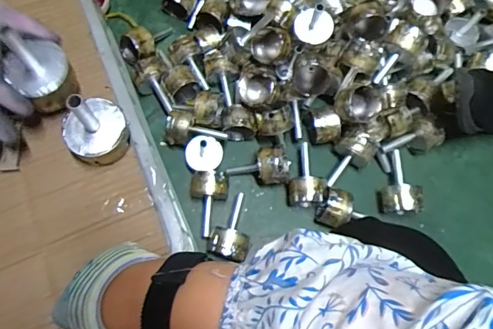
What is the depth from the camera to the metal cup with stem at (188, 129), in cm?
73.8
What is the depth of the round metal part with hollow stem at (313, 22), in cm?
65.5
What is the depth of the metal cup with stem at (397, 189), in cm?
70.6
